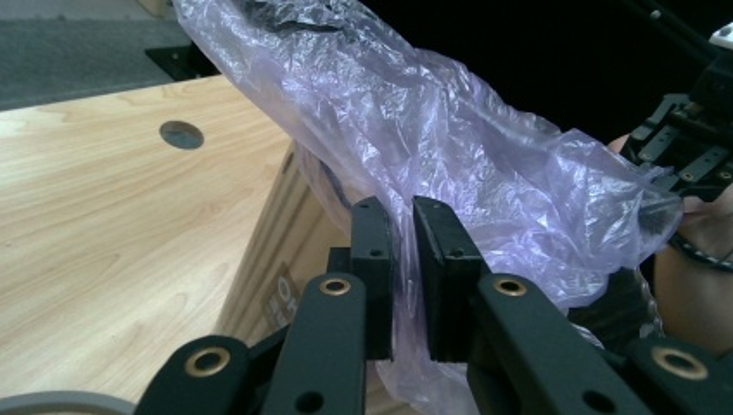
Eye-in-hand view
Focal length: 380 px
Which is closer to where the photo was taken from, pixel [71, 255] or pixel [571, 343]?

Pixel [571, 343]

Pixel [495, 293] to pixel [571, 343], how far? [mm]

~15 mm

Give the depth of pixel [503, 310] relative to the camera. [mm]

~62 mm

Determine the distance from pixel [71, 255] to pixel [216, 201]. [mm]

~139 mm

Which of pixel [216, 201] and pixel [384, 346] is at the greater distance from the camera?

Pixel [216, 201]

Pixel [28, 353]: more than 200 mm from the lens or not? Write 1 for yes and 0 for no.

1

what's the real distance pixel [384, 346] to pixel [28, 353]
[mm]

~298 mm

